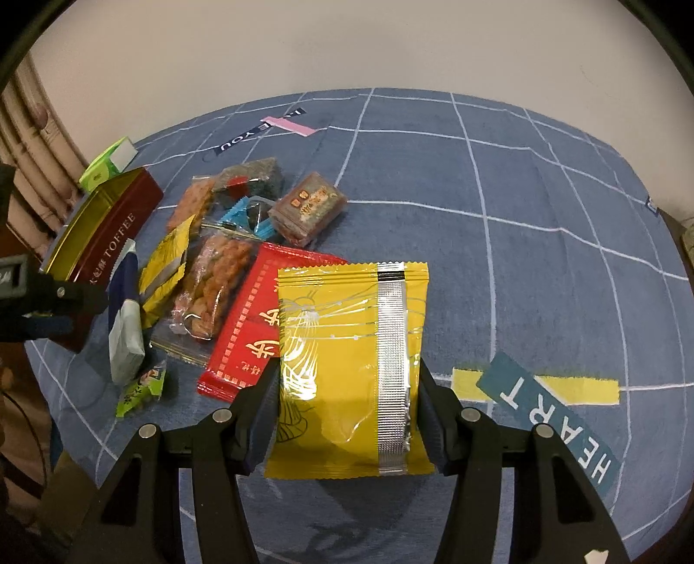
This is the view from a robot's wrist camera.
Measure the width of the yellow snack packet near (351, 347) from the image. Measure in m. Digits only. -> 0.055
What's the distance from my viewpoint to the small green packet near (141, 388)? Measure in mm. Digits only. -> 132
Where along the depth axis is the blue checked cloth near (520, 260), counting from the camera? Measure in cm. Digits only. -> 16.1
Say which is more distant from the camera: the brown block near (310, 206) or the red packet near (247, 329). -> brown block
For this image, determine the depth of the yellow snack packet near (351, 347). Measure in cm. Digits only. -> 10.4
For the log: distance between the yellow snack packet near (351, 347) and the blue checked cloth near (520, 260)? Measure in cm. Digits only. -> 14.3
